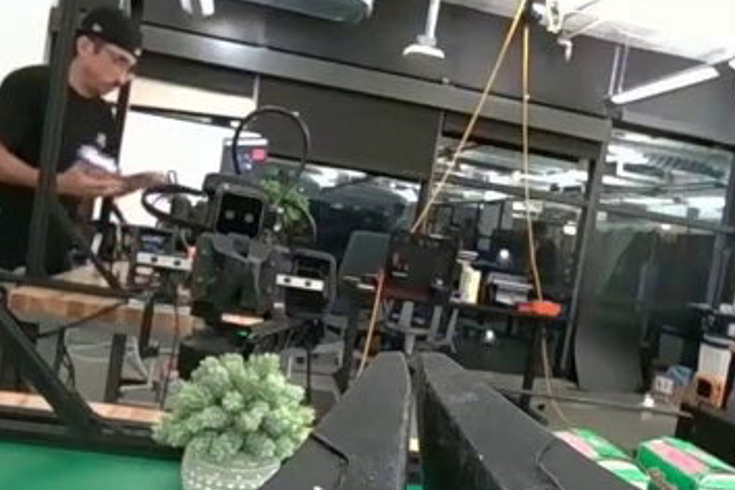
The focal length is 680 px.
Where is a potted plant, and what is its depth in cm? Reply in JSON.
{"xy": [235, 422], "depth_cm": 58.9}
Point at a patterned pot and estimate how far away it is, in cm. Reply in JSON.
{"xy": [223, 484], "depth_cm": 59.6}
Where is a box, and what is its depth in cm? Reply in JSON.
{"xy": [688, 474], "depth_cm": 39.5}
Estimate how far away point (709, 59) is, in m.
4.551
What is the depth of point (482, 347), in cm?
479.2
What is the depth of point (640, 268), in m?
4.994
